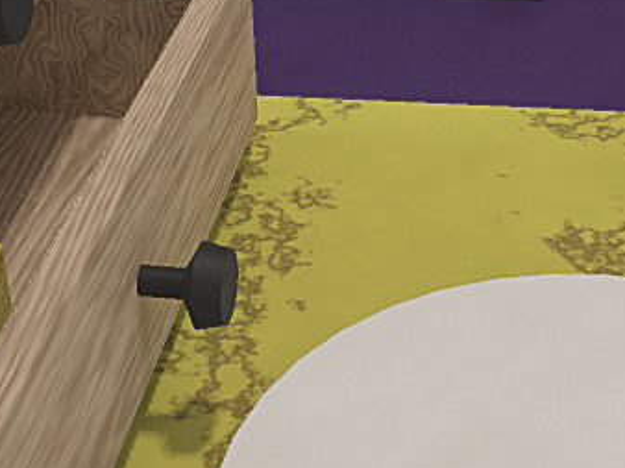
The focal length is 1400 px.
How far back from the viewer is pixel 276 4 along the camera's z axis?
238.2 centimetres

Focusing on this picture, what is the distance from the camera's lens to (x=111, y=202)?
0.407m

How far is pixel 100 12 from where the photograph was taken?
57.3 cm

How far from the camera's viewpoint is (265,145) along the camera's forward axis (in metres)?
0.611

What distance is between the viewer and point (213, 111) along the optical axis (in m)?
0.518

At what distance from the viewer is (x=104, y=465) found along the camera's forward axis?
0.417 metres

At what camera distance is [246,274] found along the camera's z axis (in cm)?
53.2

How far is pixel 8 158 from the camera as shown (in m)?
0.575

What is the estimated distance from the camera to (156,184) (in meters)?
0.448
